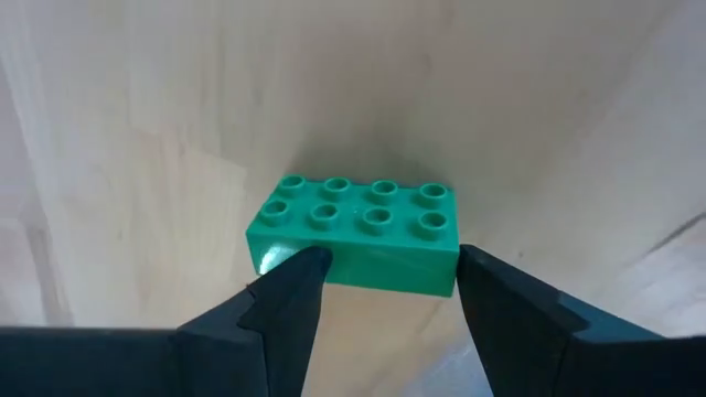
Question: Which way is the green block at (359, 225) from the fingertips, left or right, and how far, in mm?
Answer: Left: 9mm.

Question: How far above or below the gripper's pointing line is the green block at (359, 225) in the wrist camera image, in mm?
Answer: Up: 12mm.

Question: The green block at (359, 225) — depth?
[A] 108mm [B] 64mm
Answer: A

